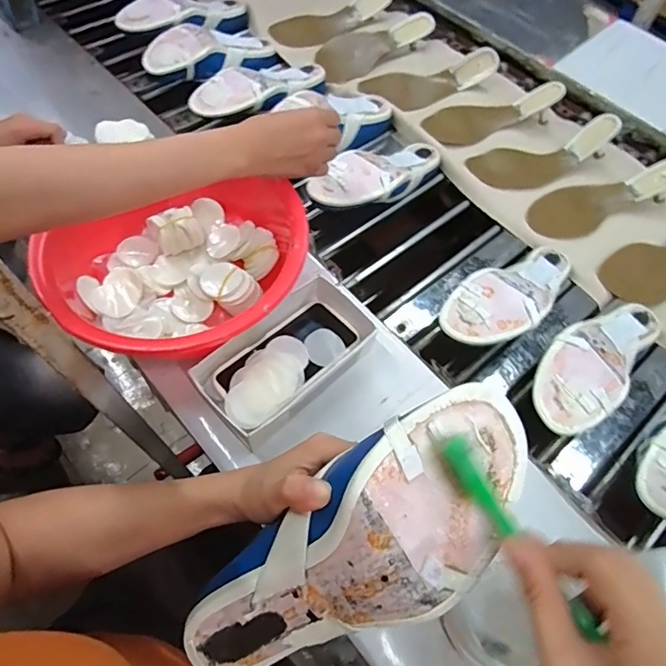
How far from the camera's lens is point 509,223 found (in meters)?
0.75

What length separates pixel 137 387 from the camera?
1395mm

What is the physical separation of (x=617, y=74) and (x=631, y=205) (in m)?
0.30

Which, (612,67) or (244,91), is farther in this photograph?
(612,67)

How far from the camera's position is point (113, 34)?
3.173 feet

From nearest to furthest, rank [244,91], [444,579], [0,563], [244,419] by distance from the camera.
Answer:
[444,579] → [0,563] → [244,419] → [244,91]

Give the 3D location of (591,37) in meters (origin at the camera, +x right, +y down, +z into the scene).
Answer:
(0.511, -0.583, 0.949)

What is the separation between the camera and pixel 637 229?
74.4cm

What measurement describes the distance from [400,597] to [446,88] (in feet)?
2.94

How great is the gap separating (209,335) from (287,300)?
5.22 inches

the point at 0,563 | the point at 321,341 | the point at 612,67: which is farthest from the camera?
the point at 612,67

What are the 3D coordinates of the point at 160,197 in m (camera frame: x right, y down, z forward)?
(-0.167, -0.131, 0.465)

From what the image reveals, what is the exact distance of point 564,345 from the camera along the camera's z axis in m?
0.55

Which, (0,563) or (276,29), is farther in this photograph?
(276,29)

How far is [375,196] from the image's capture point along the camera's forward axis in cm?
66.9

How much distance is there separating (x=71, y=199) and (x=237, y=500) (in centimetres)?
28.5

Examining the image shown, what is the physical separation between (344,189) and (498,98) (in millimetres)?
466

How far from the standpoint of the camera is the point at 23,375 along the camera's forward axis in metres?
0.63

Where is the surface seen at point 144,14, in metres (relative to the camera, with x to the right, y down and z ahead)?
(-0.334, -0.565, 0.853)

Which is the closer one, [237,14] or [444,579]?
[444,579]

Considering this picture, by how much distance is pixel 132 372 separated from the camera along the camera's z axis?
141.0 centimetres

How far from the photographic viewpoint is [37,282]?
0.47 m

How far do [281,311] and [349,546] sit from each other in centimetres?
33.9
